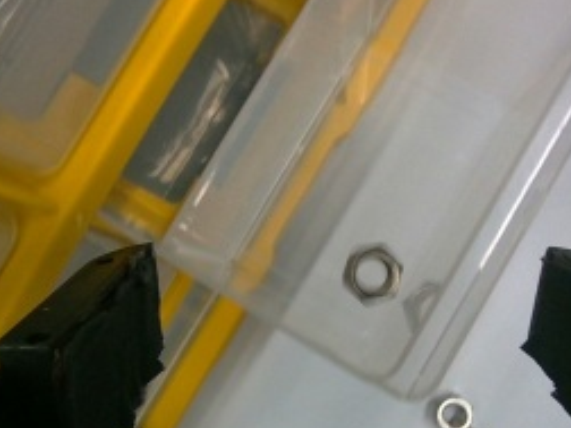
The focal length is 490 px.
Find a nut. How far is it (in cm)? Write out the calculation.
Position in the image: (372, 252)
Opposite edges: (345, 282), (401, 265)
Span in the image = √((401 − 345)² + (282 − 265)²) = 59 px
Actual span ≈ 3.8 cm
Distance = focal length × actual span / span in the image = 490 × 3.8 / 59 = 31.6 cm
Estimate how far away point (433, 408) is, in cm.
30.6
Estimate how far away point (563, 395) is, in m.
0.090
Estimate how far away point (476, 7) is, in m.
0.326
